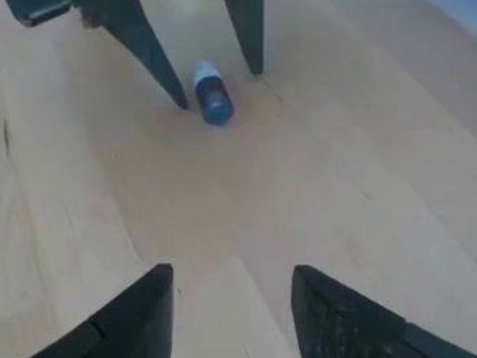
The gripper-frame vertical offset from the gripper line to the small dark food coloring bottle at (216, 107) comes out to 1.0 inches up.
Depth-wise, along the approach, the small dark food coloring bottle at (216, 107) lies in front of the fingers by 6.4 inches.
